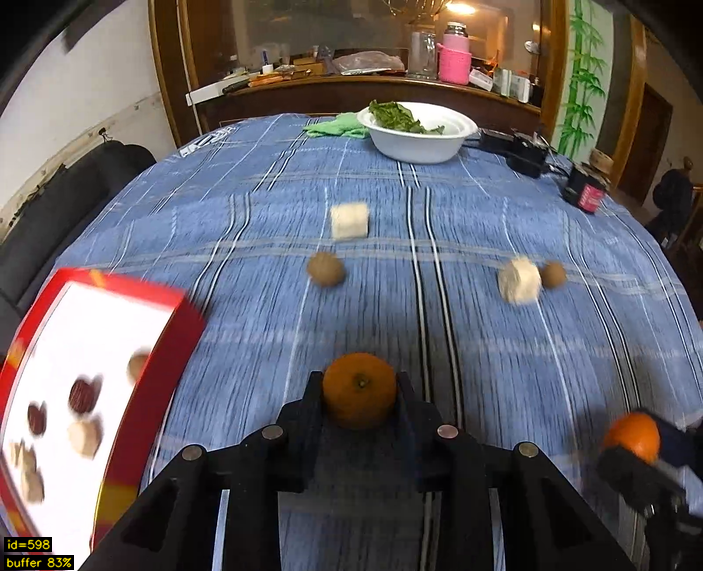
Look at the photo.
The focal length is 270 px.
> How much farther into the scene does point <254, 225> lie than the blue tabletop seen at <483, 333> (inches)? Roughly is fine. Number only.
3
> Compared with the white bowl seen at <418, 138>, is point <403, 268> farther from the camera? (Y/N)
N
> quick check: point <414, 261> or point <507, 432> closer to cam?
point <507, 432>
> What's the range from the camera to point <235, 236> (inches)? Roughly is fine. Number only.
8
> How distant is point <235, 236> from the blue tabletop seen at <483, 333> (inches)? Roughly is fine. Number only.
8
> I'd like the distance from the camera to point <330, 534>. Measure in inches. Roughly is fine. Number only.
3
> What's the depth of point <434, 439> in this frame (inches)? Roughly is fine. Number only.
3
